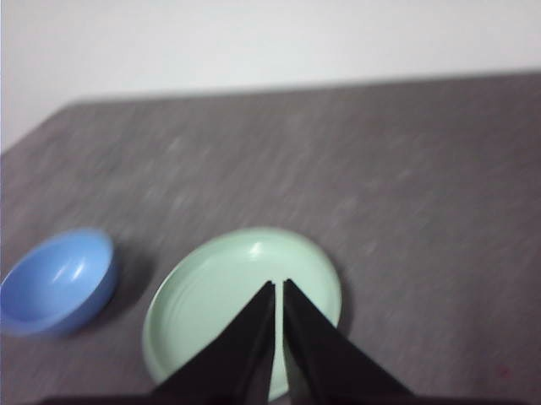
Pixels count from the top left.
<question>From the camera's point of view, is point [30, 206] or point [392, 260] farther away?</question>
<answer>Point [30, 206].</answer>
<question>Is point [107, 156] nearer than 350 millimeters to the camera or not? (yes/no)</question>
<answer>No.</answer>
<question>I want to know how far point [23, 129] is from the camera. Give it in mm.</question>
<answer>1108 millimeters.</answer>
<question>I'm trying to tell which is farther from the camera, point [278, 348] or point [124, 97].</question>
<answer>Point [124, 97].</answer>
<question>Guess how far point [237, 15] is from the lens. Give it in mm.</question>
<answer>701 millimeters.</answer>
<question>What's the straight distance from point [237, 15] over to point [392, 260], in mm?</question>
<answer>535 millimeters.</answer>
